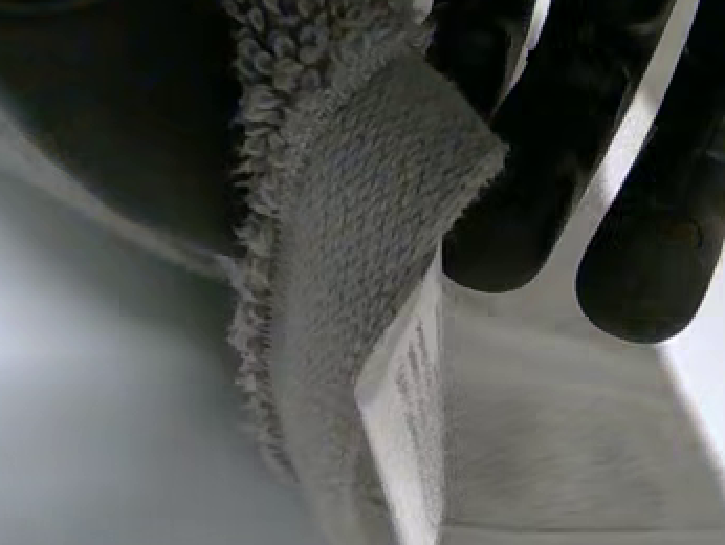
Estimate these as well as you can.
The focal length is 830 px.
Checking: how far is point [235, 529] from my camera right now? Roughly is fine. 19 centimeters
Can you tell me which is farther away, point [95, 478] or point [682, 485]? point [682, 485]
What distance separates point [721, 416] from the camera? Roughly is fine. 41 centimeters
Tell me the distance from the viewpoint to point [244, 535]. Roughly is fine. 19 centimeters
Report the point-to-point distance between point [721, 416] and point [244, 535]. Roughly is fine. 30 centimeters
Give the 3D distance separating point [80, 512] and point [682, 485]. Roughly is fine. 26 centimeters
